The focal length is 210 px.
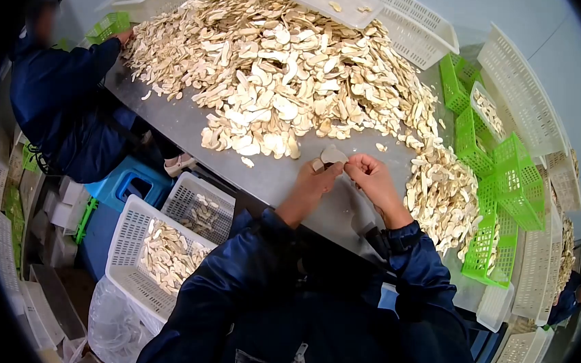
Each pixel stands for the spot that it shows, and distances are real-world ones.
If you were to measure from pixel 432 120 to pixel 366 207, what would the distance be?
370 millimetres

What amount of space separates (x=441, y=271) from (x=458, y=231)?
20.7 centimetres

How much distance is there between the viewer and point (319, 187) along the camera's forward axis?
37.8 cm

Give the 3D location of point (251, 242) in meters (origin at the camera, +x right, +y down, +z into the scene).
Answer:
(-0.068, 0.107, 0.351)

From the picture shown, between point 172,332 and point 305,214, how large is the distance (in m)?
0.310

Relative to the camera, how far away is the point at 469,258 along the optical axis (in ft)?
1.345

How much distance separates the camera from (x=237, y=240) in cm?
35.7

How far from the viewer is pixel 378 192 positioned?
33.9 centimetres

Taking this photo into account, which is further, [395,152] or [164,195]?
[164,195]

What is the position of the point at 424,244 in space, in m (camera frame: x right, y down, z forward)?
(0.244, 0.118, 0.312)

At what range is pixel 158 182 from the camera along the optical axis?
972 mm

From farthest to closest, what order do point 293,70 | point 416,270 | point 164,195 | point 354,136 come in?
1. point 164,195
2. point 354,136
3. point 293,70
4. point 416,270

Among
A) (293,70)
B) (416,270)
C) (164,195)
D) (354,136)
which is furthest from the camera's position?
(164,195)

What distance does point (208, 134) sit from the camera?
45.3 cm

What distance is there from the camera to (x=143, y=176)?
0.855m

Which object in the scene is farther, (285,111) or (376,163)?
(285,111)

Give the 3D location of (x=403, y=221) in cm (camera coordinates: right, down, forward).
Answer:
(19.6, 7.2, 32.2)

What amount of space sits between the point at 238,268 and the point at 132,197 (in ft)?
2.187

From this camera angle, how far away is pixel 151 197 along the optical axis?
965 millimetres

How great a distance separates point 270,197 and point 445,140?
1.898 ft

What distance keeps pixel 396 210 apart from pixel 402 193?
0.174 metres

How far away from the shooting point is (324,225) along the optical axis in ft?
1.392

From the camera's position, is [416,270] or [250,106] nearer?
[416,270]
